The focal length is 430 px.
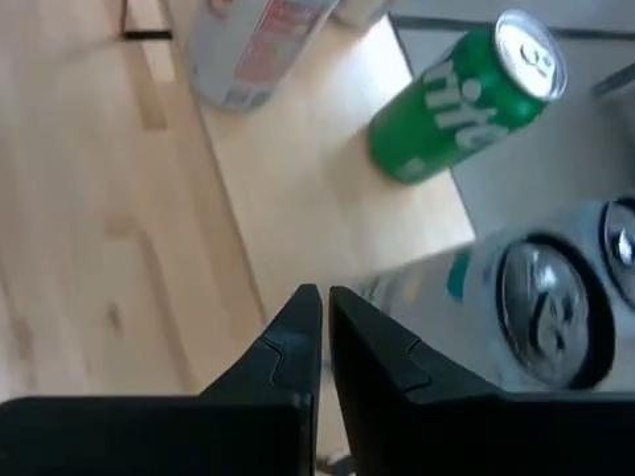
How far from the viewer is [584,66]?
2.480 metres

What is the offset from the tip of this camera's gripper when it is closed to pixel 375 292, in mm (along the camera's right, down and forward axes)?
(22, 8, 91)

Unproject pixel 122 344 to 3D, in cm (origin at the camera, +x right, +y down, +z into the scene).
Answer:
(-16.2, 8.8, 34.6)

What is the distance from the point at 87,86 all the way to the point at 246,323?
10.54 inches

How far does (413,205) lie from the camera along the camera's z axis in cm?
33.6

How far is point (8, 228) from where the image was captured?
1.081ft

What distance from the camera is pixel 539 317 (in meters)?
0.143

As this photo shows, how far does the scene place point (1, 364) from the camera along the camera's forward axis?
0.305m

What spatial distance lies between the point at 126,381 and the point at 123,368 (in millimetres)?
11

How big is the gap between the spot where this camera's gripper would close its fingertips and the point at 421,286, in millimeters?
70

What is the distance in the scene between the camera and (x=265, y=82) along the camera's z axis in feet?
0.834

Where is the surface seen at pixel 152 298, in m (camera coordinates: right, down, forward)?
(-0.144, 0.052, 0.367)

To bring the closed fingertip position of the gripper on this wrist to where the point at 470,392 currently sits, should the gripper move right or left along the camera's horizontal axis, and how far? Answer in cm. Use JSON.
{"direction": "right", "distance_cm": 1.7}

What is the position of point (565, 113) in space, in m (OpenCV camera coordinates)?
(1.277, -0.647, 2.272)

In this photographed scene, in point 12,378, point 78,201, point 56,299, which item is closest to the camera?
point 12,378

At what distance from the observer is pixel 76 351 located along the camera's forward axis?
0.330 m

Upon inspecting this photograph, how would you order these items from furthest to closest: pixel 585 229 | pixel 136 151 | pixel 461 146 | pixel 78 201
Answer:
1. pixel 136 151
2. pixel 78 201
3. pixel 461 146
4. pixel 585 229

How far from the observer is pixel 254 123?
291mm

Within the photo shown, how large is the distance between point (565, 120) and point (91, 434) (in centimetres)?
263.2

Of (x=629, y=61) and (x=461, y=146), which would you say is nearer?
(x=461, y=146)

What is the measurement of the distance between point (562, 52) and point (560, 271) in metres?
2.808

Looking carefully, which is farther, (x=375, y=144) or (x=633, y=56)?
(x=633, y=56)

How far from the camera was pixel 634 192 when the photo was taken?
2.341 metres

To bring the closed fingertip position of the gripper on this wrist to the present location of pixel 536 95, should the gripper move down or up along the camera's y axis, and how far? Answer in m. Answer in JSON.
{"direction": "up", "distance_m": 0.093}

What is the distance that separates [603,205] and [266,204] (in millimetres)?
180

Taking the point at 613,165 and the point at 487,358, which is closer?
the point at 487,358

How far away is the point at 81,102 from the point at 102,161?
0.201 feet
